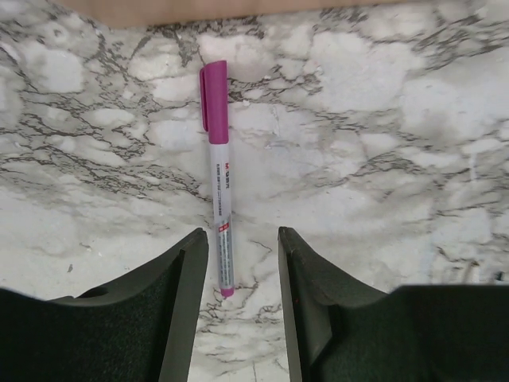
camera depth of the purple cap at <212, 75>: 156 mm
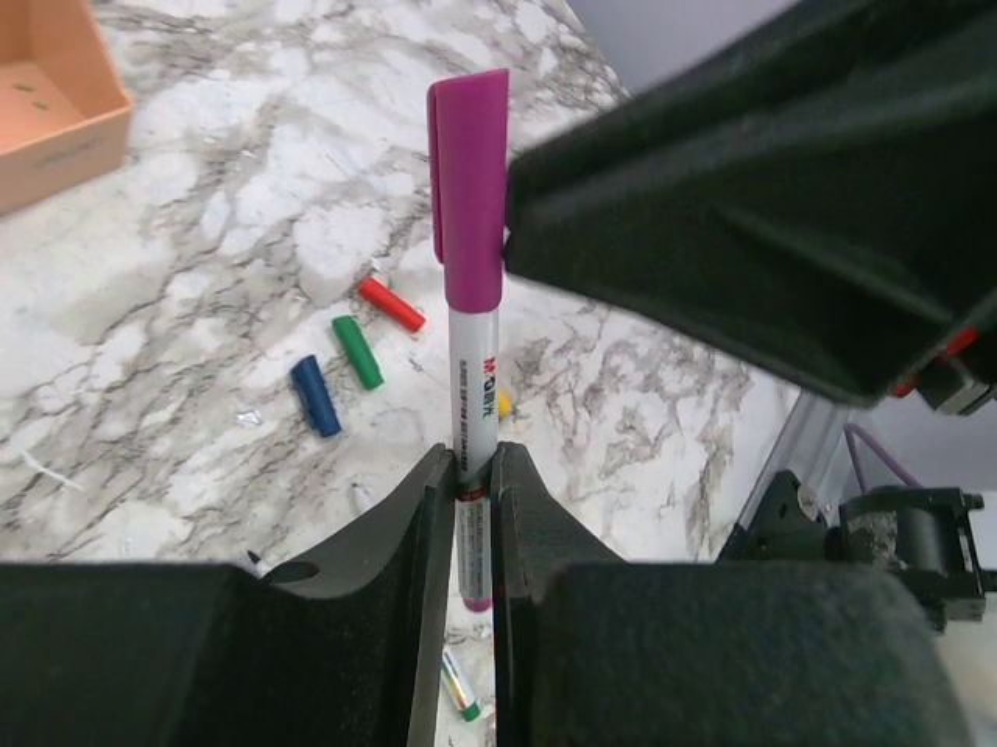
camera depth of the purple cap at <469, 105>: 93 mm
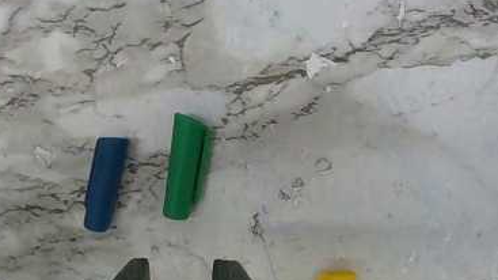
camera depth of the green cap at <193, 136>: 206 mm
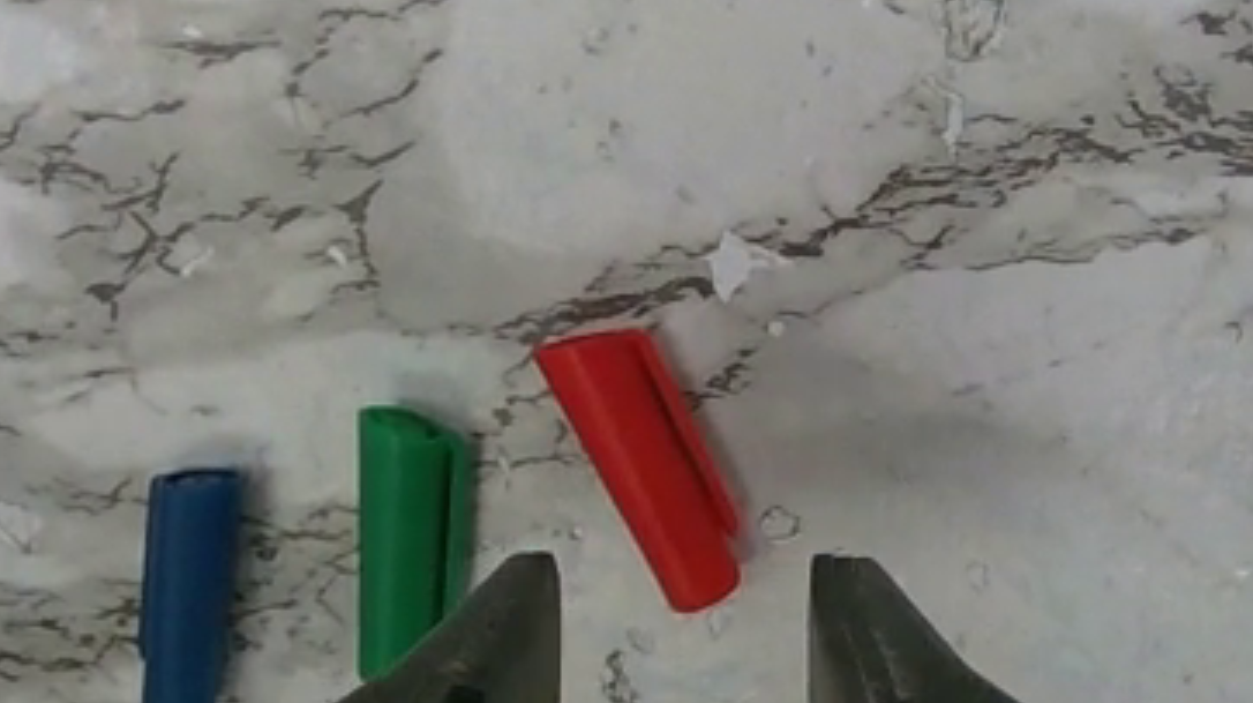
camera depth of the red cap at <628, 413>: 180 mm
